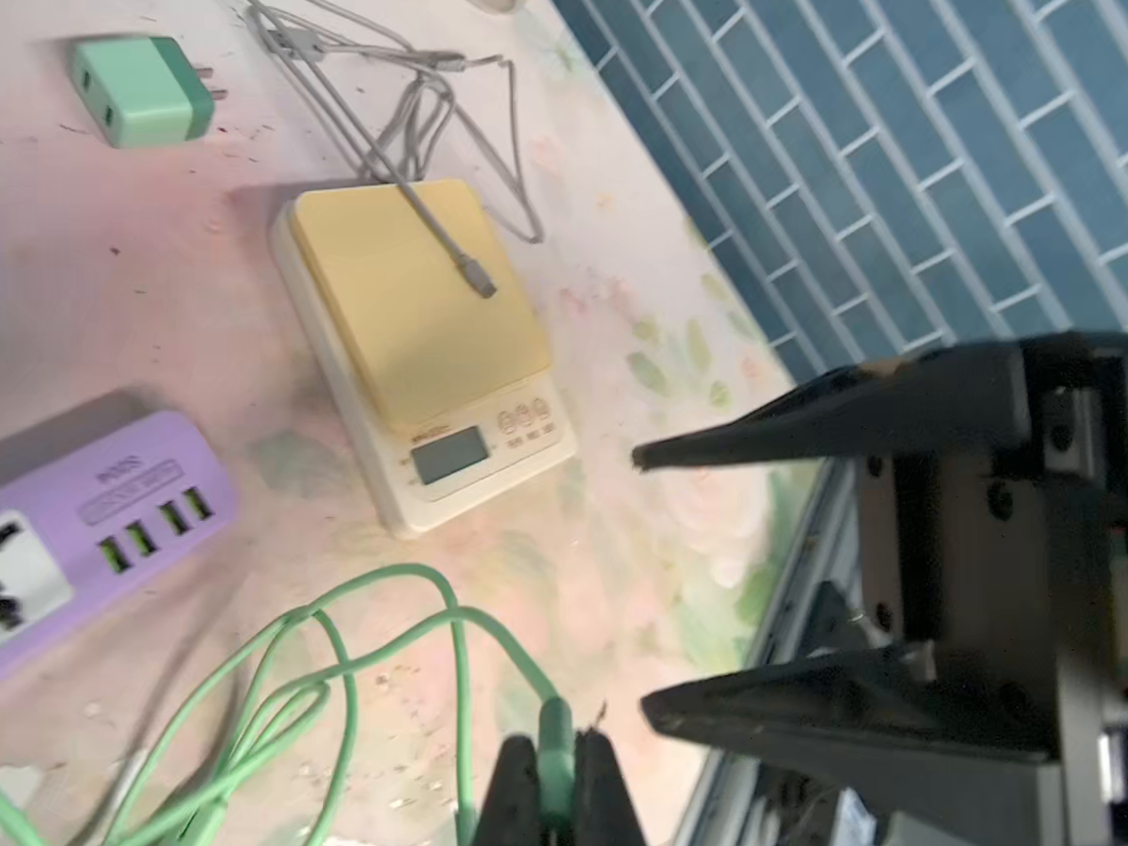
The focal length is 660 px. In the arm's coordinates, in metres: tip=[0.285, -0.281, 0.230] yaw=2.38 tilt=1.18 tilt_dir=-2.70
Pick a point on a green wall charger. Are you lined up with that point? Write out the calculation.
Green wall charger: pixel (141, 90)
Where the gripper would land if lowered straight down: (149, 789)
Error right in the picture: about -0.087 m
Error up in the picture: about 0.253 m
Picture right, in the arm's axes = (cos(yaw), sin(yaw)) = (cos(2.38), sin(2.38)) = (-0.724, 0.690)
Picture up, in the arm's axes = (-sin(yaw), cos(yaw)) = (-0.690, -0.724)
Move = error right * picture right + error up * picture up = -0.087 * (-0.724, 0.690) + 0.253 * (-0.690, -0.724) = (-0.112, -0.243) m
Goal = tip + move = (0.285, -0.281) + (-0.112, -0.243) = (0.173, -0.524) m
Distance to move = sqrt((-0.112)^2 + (-0.243)^2) = 0.268 m
Lined up (within 0.02 m)? 0.268 >= 0.02, so no
